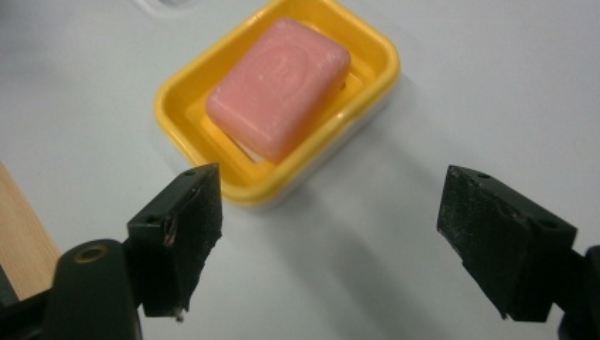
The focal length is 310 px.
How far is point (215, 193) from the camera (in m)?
0.097
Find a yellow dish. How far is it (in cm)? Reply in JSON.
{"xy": [177, 114], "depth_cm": 18.6}
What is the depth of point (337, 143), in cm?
18.6
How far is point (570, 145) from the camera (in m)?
0.187
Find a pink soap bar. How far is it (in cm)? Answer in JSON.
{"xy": [279, 85], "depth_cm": 16.4}
